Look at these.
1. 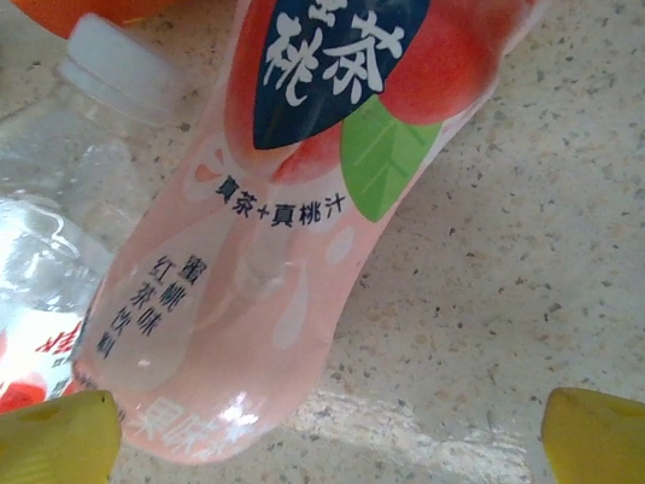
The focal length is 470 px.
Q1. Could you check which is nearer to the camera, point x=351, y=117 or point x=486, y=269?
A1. Point x=351, y=117.

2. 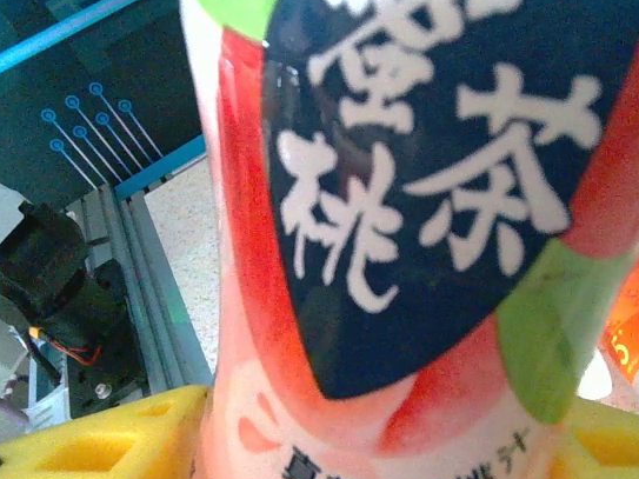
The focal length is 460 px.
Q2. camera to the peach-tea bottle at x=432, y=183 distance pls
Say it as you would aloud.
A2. Five centimetres.

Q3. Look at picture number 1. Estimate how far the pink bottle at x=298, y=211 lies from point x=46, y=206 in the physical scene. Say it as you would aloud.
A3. Nine centimetres.

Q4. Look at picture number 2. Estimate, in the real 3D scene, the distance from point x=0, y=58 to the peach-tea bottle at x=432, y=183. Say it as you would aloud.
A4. Seventy-two centimetres.

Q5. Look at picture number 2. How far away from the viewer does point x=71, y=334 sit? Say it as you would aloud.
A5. Forty-three centimetres.

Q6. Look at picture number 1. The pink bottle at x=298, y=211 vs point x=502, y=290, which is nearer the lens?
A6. The pink bottle at x=298, y=211.

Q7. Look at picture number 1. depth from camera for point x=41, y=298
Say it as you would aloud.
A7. Thirteen centimetres.

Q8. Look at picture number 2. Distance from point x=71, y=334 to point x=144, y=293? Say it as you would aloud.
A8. Nine centimetres.

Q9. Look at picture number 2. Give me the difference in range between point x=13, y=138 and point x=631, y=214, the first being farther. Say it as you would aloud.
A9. Fifty-nine centimetres.

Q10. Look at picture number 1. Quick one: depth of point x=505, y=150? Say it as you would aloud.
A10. Fourteen centimetres.

